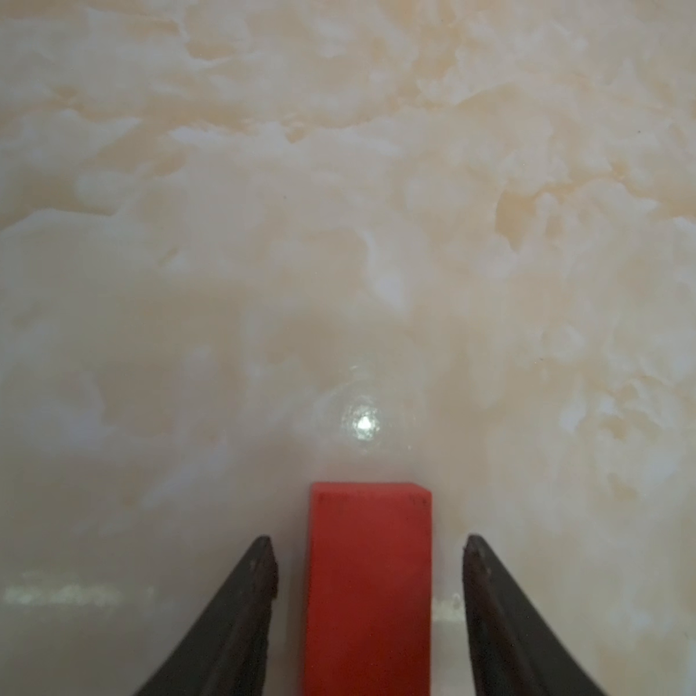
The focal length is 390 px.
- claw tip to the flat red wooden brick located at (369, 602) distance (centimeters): 1.5
